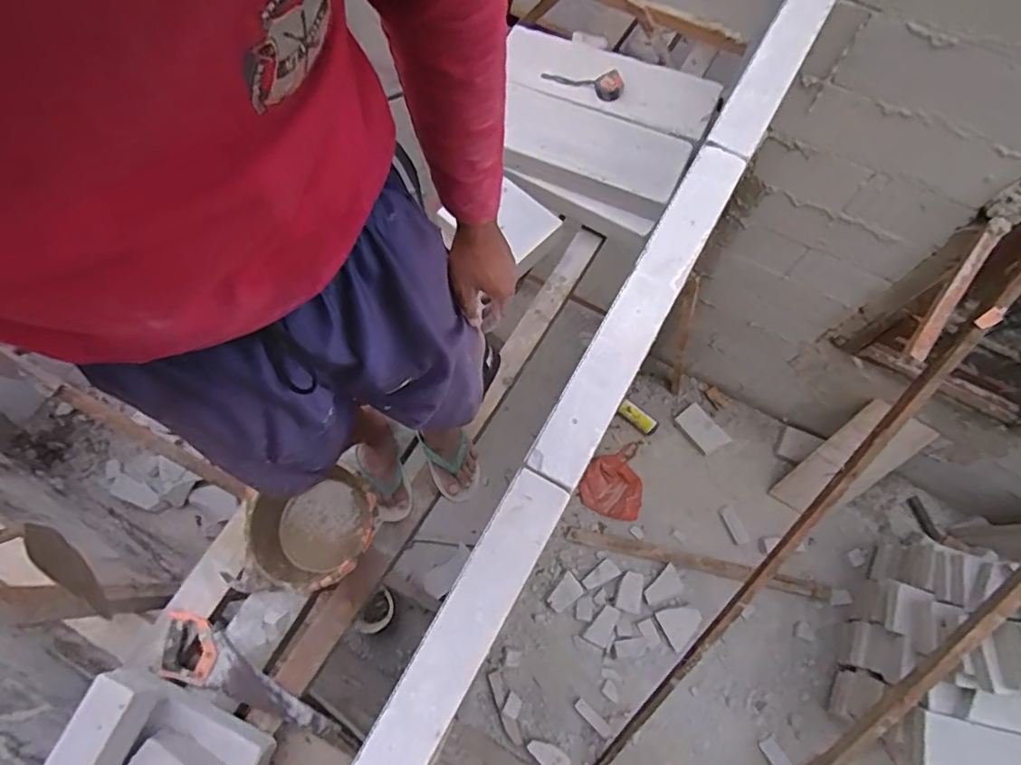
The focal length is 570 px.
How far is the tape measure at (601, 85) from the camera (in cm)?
145.5
